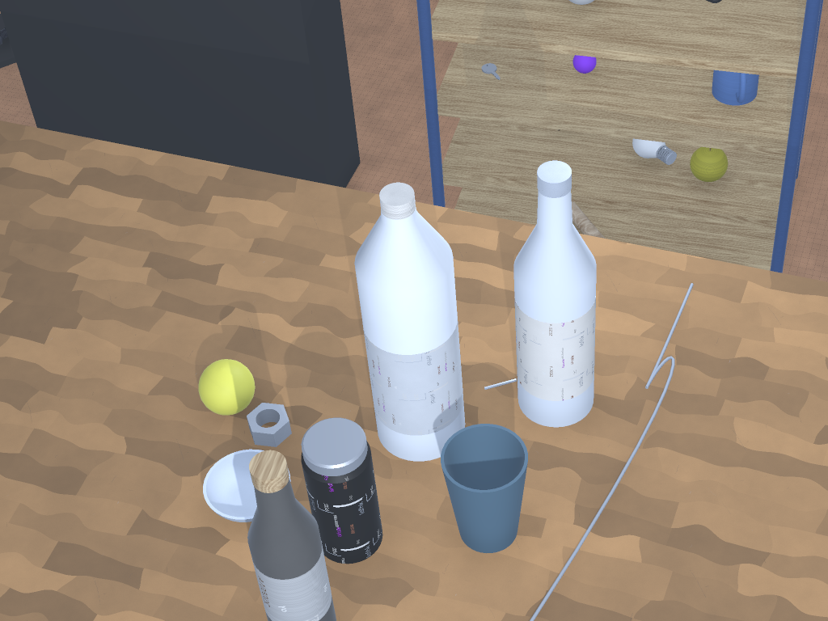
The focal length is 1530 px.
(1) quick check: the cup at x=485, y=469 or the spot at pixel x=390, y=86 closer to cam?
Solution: The cup at x=485, y=469.
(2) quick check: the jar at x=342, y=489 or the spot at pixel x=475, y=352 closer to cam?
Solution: The jar at x=342, y=489.
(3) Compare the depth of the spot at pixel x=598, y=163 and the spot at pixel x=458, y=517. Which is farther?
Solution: The spot at pixel x=598, y=163.
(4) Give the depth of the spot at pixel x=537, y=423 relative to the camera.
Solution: About 1.53 meters.
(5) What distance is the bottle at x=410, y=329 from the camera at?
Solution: About 1.37 meters.
